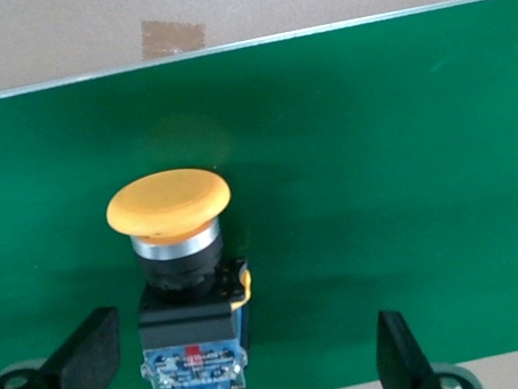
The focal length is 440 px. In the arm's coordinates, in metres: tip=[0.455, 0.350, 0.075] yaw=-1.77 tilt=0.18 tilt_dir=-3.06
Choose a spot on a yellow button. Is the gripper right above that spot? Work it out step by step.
Yellow button: pixel (183, 268)
Going straight down, the gripper lands at: (252, 322)
Offset right in the image ≈ -0.021 m
Offset up in the image ≈ 0.030 m
Image right, in the arm's axes = (cos(yaw), sin(yaw)) = (cos(-1.77), sin(-1.77)) = (-0.198, -0.980)
Image up, in the arm's axes = (-sin(yaw), cos(yaw)) = (0.980, -0.198)
Move = offset right · image right + offset up · image up = -0.021 · (-0.198, -0.980) + 0.030 · (0.980, -0.198) = (0.034, 0.015) m
Goal = tip + move = (0.455, 0.350) + (0.034, 0.015) = (0.489, 0.365) m
Length of the move = √(0.034² + 0.015²) = 0.037 m
Lined up (within 0.02 m)? 0.037 ≥ 0.02, so no
